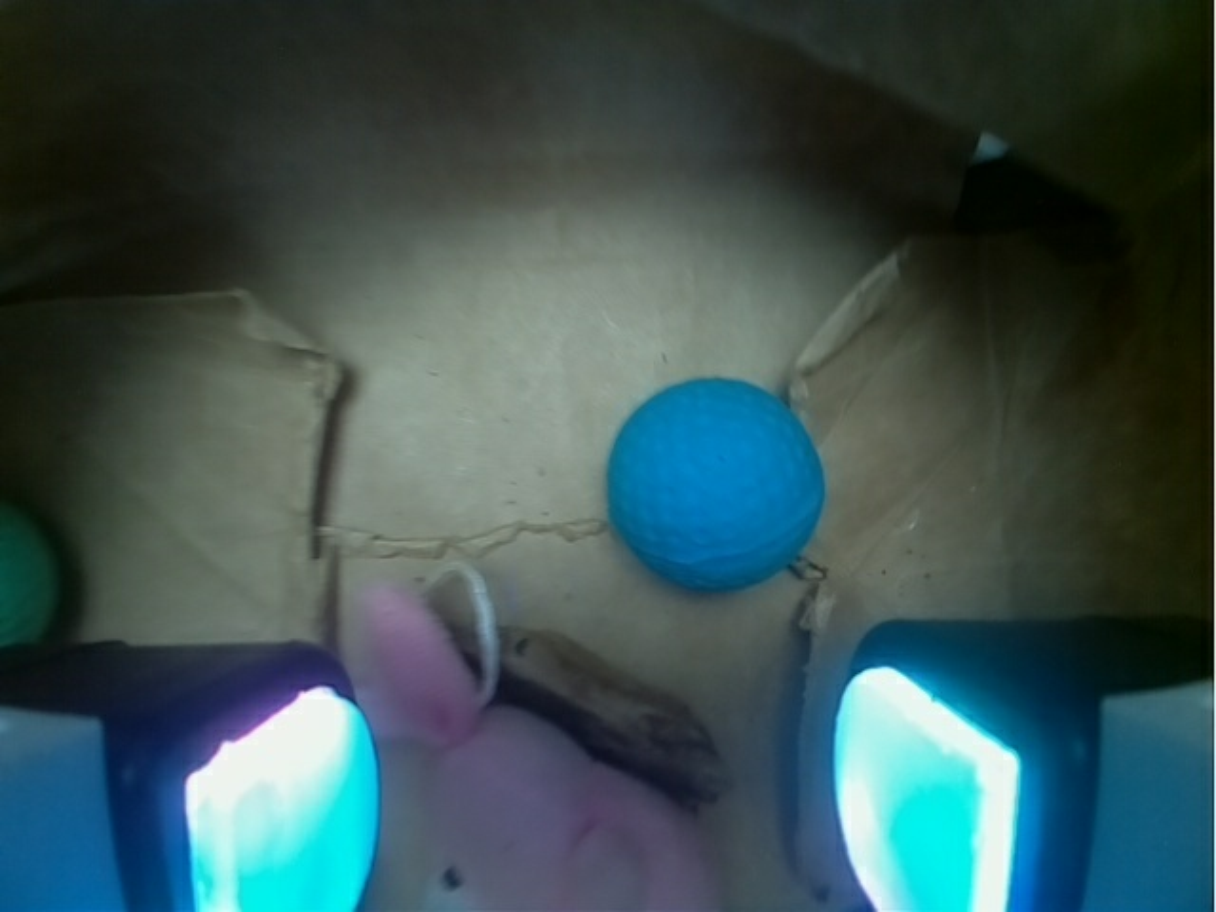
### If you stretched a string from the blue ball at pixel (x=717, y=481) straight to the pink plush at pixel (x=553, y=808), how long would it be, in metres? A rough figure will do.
Approx. 0.06 metres

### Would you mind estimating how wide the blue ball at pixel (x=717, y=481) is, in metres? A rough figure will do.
Approx. 0.04 metres

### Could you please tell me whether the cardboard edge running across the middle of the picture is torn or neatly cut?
Torn and ragged

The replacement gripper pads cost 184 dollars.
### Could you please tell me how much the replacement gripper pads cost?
184 dollars

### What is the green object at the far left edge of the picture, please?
Possibly a ball, partly out of view

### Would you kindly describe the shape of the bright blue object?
It is round, like a sphere.

